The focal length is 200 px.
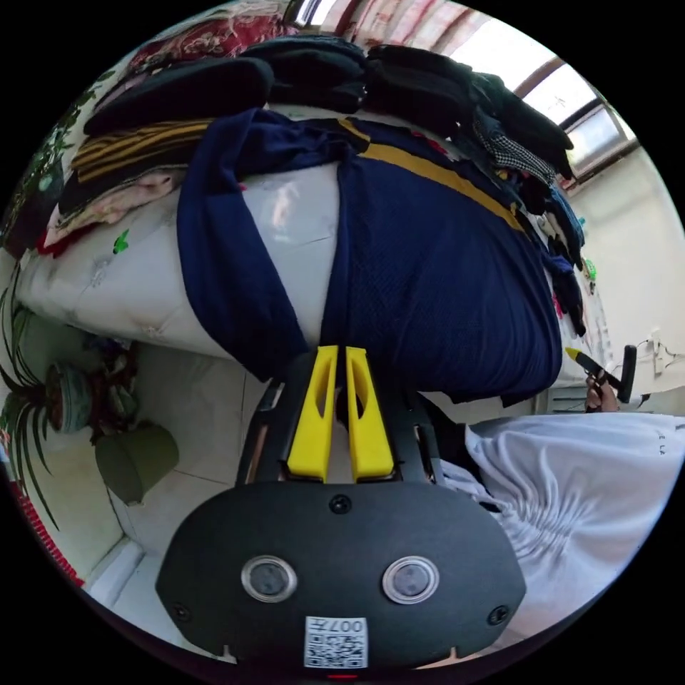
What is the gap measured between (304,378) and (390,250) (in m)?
0.16

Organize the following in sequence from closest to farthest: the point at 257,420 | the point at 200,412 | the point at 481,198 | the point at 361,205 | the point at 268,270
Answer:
the point at 257,420 < the point at 268,270 < the point at 361,205 < the point at 481,198 < the point at 200,412

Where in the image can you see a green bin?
(135,457)

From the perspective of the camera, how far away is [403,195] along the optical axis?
21.9cm

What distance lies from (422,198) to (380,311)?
212 mm

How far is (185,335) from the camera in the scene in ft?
0.49

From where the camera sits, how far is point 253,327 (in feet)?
0.48

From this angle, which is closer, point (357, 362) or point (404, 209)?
point (357, 362)

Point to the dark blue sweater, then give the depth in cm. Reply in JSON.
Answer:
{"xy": [443, 285], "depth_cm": 20.1}

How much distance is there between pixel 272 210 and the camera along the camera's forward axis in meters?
0.17

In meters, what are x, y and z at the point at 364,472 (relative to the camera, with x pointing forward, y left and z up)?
(0.060, -0.006, -0.042)

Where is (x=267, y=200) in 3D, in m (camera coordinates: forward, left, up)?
(0.173, 0.085, 0.161)

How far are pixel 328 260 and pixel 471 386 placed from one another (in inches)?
9.64

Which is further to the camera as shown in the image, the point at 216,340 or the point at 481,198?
the point at 481,198

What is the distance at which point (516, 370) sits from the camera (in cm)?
24.7

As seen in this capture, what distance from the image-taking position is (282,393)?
86 millimetres

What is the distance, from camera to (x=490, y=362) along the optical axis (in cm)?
22.8

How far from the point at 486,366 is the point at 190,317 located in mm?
339

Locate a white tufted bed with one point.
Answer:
(107, 300)

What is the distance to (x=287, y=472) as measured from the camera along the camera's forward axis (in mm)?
61
